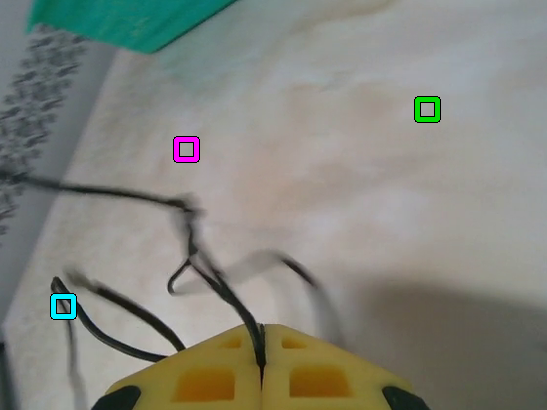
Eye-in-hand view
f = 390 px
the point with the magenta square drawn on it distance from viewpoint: 23cm
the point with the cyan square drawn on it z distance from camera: 31cm
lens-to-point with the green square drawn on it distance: 11cm
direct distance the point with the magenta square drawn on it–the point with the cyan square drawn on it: 19cm
